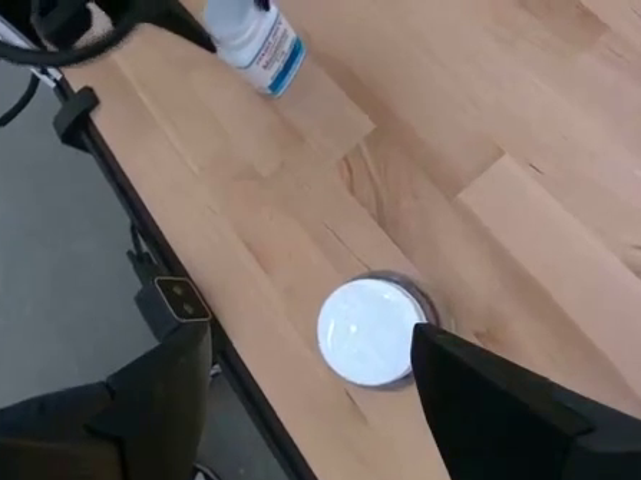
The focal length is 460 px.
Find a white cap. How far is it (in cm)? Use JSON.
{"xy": [370, 314], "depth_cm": 21.5}
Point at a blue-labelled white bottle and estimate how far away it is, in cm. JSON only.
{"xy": [258, 43], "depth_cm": 32.4}
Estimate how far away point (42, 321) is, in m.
1.750
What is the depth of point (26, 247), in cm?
184.0
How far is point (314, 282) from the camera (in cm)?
35.2
